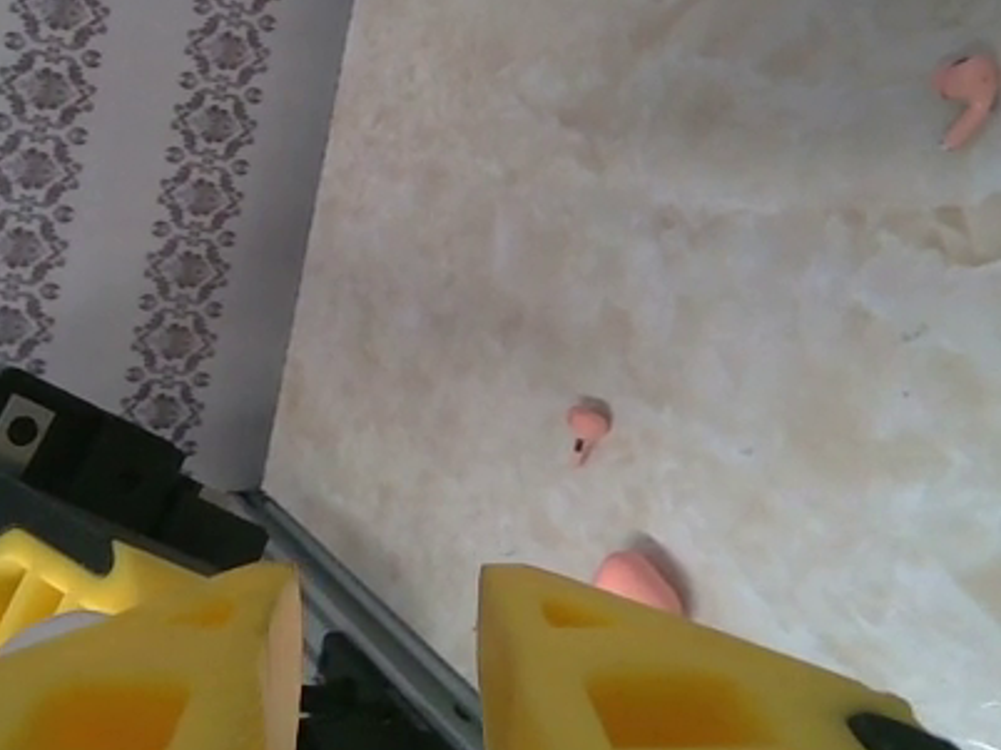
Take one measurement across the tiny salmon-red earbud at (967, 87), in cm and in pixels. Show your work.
Physical span ~ 3.0 cm
Opposite edges: (967, 56), (967, 143)
Span in the image = 143 - 56 = 87 px
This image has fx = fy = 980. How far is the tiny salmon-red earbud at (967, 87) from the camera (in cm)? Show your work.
Depth = focal length * physical span / span in the image = 980 * 3.0 / 87 = 33.8 cm
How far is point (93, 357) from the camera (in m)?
0.768
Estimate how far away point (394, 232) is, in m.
0.658
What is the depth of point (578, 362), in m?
0.486
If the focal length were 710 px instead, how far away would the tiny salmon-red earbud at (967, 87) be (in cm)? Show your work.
Depth = focal length * physical span / span in the image = 710 * 3.0 / 87 = 24.5 cm
